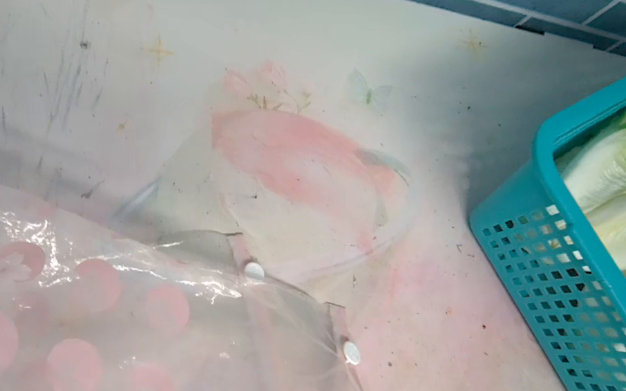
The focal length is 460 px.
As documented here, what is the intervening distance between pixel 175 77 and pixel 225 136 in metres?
0.06

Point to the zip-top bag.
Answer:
(40, 386)

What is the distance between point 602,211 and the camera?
393 millimetres

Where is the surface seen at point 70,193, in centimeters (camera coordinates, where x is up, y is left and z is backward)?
(0.2, 17.1, -29.7)

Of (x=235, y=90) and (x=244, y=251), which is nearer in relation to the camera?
(x=244, y=251)

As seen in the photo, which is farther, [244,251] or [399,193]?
[399,193]

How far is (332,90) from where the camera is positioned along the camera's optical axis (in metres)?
0.43

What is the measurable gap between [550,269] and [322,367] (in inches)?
7.01

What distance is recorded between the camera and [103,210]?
304mm

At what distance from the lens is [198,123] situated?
0.36 meters

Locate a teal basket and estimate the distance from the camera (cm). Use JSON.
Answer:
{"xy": [578, 320], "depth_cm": 39.2}

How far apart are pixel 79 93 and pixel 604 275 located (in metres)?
0.37

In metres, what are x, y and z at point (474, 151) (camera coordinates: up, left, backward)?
(0.035, -0.138, -0.483)

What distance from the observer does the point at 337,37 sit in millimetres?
457

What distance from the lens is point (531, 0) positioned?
1.842ft

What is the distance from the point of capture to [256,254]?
34.8 cm

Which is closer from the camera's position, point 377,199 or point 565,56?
point 377,199

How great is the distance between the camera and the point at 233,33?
0.41 meters
